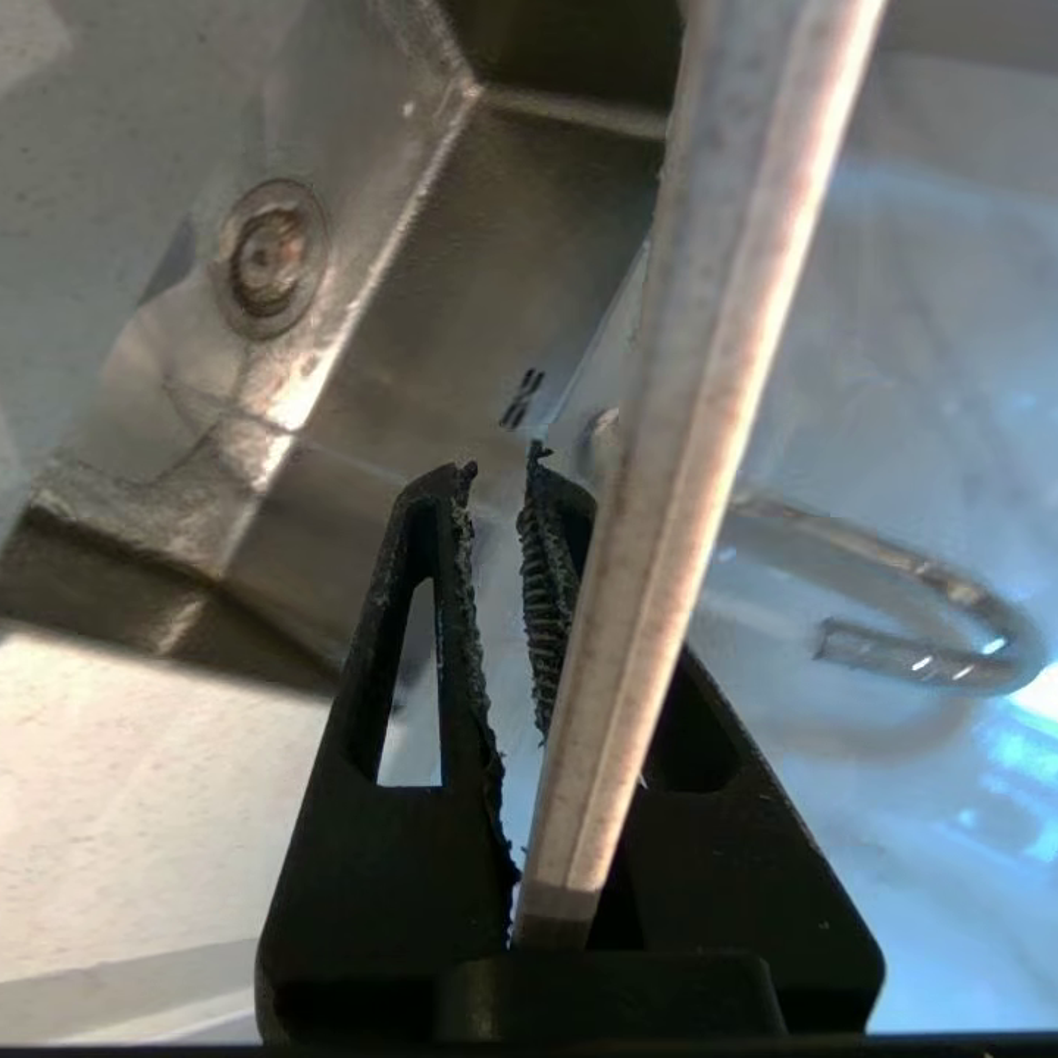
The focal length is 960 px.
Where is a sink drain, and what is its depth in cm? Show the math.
Location: (272, 237)
Endpoints: (244, 333), (294, 181)
Span in the image = √((294 - 244)² + (333 - 181)²) = 160 px
True span ≈ 11.4 cm
Distance = focal length · true span / span in the image = 960 · 11.4 / 160 = 68.4 cm
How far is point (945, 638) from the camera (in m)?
0.57
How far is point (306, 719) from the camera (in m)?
0.55
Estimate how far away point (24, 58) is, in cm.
27.1
